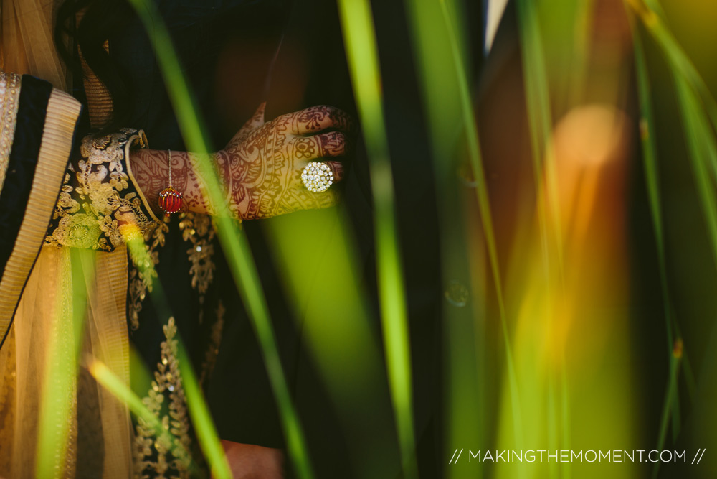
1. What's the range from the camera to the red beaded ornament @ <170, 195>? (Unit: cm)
approximately 55.0 cm
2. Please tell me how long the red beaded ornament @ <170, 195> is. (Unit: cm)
approximately 5.8 cm
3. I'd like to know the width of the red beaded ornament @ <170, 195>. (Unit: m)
approximately 0.020 m
